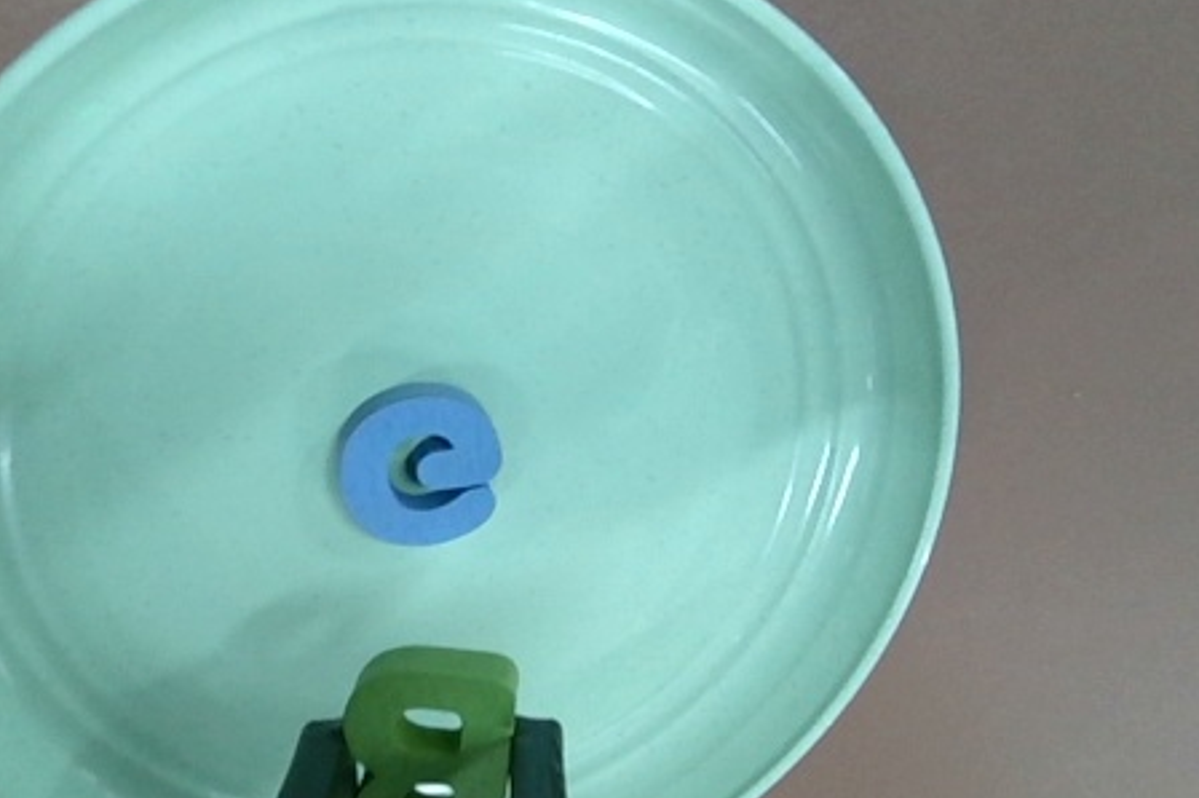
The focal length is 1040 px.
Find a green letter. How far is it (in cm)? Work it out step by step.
Pixel: (432, 751)
Edge pixels: (348, 745), (508, 763)
Span in the image = √((508 − 348)² + (763 − 745)²) = 161 px
True span ≈ 2.3 cm
Depth = focal length × true span / span in the image = 1040 × 2.3 / 161 = 14.9 cm
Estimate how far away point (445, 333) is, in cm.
19.2
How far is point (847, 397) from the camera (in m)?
0.207
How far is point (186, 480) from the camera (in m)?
0.190
